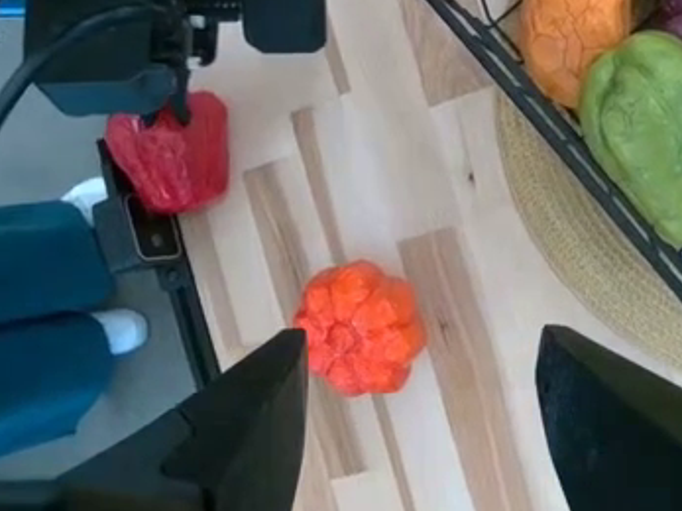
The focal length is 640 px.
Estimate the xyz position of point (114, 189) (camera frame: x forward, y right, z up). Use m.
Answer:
(0.405, -0.142, 0.042)

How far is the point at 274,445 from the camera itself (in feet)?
0.264

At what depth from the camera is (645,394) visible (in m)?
0.077

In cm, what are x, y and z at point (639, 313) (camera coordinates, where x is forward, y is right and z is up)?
(36.5, 17.5, -3.4)

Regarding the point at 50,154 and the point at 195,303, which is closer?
the point at 195,303

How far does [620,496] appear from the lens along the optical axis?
76 millimetres

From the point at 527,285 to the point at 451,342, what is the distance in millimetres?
59

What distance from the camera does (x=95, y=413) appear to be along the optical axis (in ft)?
4.921

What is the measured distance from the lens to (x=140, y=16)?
0.243 meters

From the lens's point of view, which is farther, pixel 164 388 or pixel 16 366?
pixel 164 388

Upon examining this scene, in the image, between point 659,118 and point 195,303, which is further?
point 195,303

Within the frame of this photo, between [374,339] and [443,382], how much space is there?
0.246 ft

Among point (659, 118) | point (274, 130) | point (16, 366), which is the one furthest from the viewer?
point (16, 366)

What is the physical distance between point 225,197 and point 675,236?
27.4cm

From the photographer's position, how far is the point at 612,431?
0.077m

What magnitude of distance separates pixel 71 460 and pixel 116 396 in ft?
0.689

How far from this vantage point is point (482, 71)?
14.98 inches

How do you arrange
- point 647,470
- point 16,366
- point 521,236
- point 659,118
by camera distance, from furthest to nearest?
point 16,366, point 521,236, point 659,118, point 647,470

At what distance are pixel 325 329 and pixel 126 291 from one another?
1193 mm

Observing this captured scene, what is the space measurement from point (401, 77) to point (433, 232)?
0.323ft

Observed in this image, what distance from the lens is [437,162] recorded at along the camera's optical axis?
391 millimetres

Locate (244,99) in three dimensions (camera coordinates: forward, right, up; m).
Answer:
(0.423, -0.063, 0.103)

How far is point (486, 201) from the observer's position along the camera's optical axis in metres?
0.385
